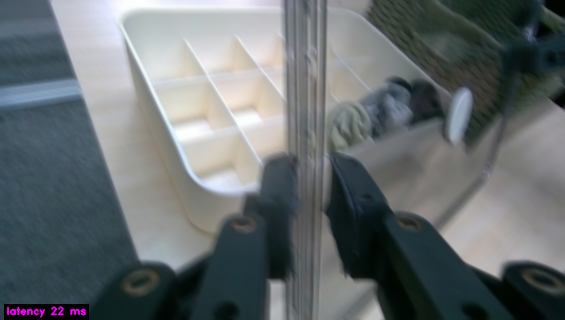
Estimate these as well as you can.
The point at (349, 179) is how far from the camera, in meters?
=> 0.09 m
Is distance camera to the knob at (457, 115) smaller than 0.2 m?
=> no
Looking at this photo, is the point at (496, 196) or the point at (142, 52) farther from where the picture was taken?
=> the point at (496, 196)
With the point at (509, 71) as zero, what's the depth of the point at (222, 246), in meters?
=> -0.21 m
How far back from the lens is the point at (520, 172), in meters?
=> 0.40 m
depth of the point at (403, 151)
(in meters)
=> 0.27 m
